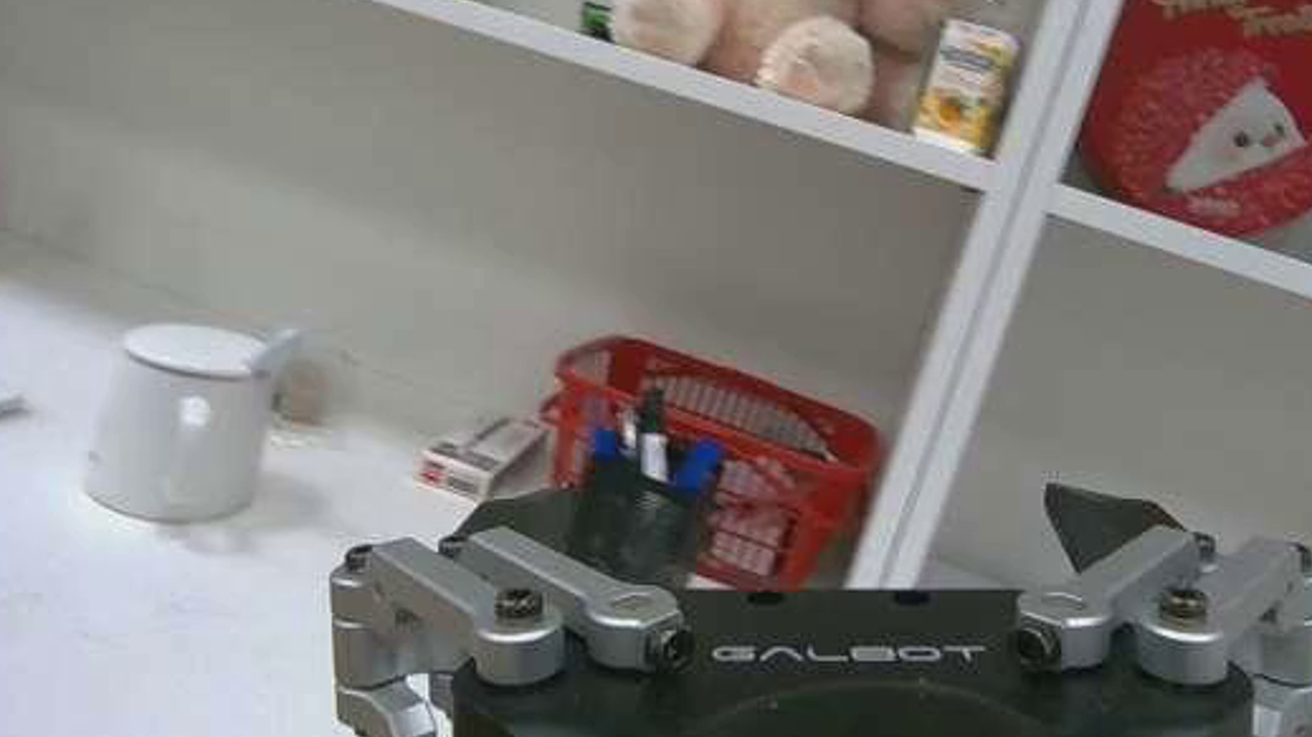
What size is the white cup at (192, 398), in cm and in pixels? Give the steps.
Real size ≈ 11.2 cm
Edge pixels: (159, 520), (212, 330)
Apparent size = √((212 - 159)² + (520 - 330)²) = 197 px
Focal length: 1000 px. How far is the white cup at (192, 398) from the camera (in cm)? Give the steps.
Distance from the camera = focal length · real size / apparent size = 1000 · 11.2 / 197 = 56.9 cm
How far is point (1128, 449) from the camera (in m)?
0.805
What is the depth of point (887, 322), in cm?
82.6
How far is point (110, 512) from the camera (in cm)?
55.1
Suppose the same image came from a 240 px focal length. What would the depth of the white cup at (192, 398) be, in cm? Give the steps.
Distance from the camera = focal length · real size / apparent size = 240 · 11.2 / 197 = 13.6 cm
